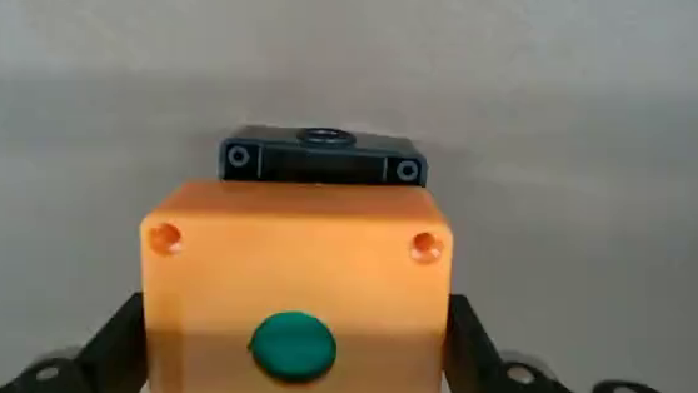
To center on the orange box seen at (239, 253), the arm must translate left.
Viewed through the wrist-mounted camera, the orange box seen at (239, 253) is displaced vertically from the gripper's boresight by 2.9 centimeters up.
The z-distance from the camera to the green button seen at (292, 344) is 12.1 centimeters.
